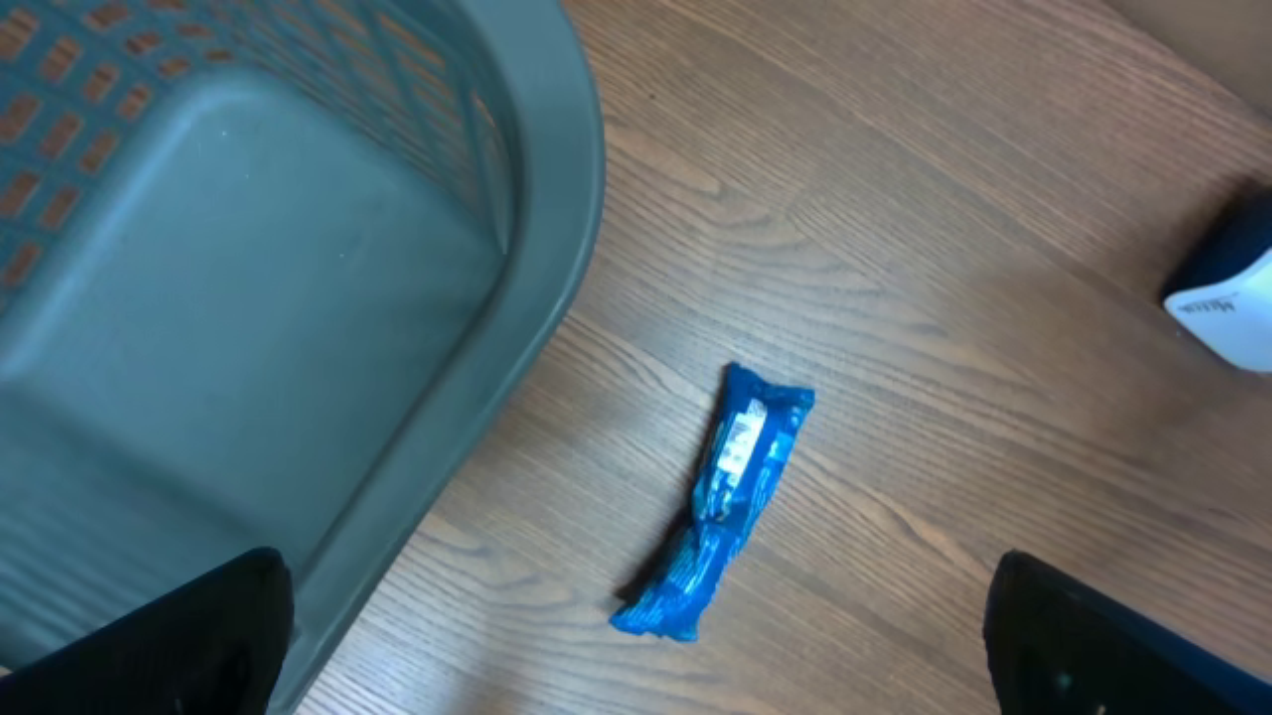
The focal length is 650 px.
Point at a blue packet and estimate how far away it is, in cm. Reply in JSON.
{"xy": [766, 408], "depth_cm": 41.6}
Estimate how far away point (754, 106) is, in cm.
43.2
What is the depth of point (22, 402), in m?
0.389
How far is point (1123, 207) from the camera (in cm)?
45.4
